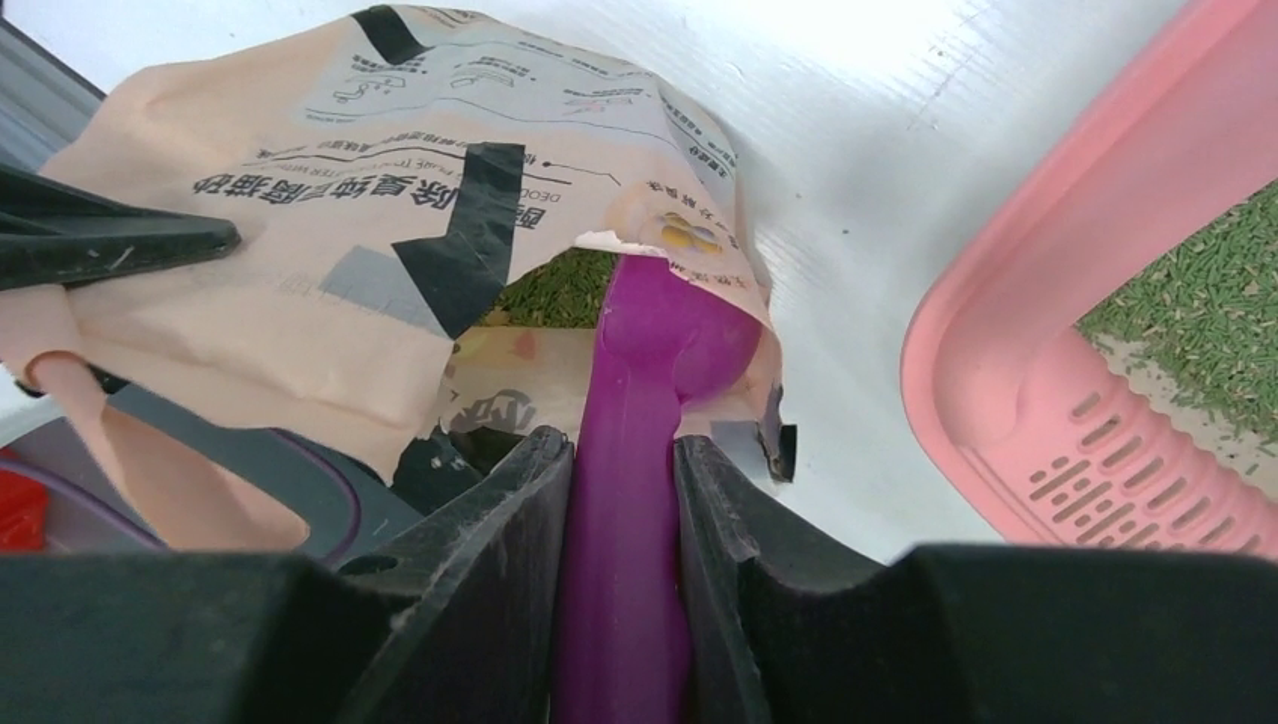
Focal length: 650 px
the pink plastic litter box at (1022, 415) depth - 246 mm
